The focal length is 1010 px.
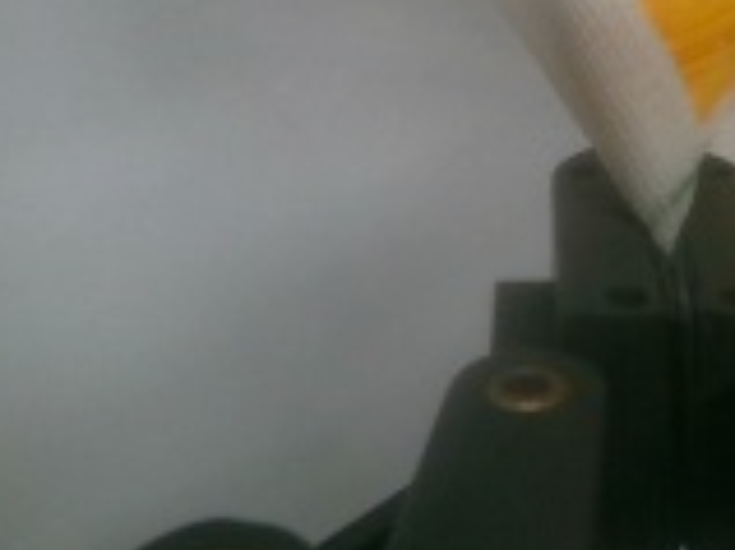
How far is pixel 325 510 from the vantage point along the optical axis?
17.9 centimetres

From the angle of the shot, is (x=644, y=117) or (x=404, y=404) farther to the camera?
(x=404, y=404)

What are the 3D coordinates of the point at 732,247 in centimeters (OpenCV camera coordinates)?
(3.3, -0.2, 8.8)

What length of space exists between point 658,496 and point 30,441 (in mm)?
113

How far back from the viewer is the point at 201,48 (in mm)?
166

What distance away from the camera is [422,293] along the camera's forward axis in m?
0.180

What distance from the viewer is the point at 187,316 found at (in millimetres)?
170

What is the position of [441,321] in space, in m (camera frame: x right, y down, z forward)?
(0.014, 0.008, 0.181)

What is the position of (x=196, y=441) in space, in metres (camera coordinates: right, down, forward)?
(-0.026, 0.026, 0.172)

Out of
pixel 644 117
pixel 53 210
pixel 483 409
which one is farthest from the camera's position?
pixel 53 210

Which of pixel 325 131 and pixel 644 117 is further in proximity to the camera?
pixel 325 131

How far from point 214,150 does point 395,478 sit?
0.064m

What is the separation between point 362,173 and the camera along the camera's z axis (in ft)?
0.574

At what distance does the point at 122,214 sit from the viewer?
16.6cm

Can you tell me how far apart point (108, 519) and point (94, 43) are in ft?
0.242

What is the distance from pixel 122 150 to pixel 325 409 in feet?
0.177

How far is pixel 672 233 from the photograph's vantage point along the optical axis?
9.7 centimetres

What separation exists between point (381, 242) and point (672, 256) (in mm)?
89

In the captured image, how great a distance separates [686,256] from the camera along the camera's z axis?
89 millimetres

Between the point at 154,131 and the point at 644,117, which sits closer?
the point at 644,117

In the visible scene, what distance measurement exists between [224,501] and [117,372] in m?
0.027

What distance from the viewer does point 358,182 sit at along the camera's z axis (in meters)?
0.175

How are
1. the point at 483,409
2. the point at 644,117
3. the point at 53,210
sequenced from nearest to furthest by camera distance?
the point at 483,409 → the point at 644,117 → the point at 53,210
